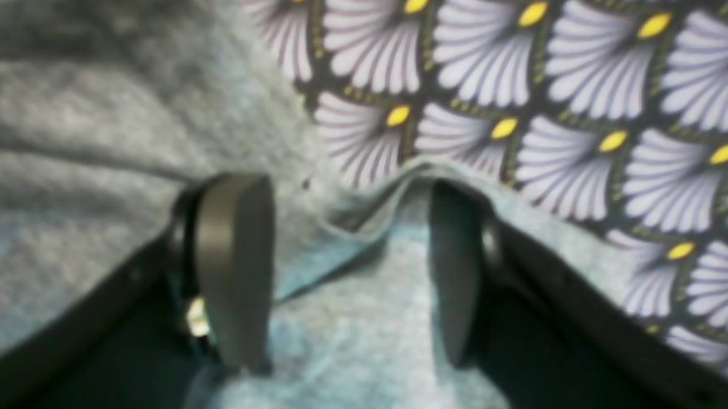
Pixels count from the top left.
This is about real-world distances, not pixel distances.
(1) Now find how far pixel (510, 194) is from pixel (489, 248).
Solution: 1.6 in
(2) Depth of pixel (62, 217) from the viewer?
Solution: 4.2 in
(3) Hey, which is nearer the camera, pixel (489, 248) or pixel (281, 284)?
Solution: Pixel (489, 248)
(4) What is the direct line distance between pixel (382, 221) and pixel (309, 367)?
Solution: 1.7 in
(5) Estimate the camera's range to pixel (382, 221).
Solution: 4.5 in
(6) How far off is pixel (510, 194) from whoever took this picture?
Solution: 4.8 in
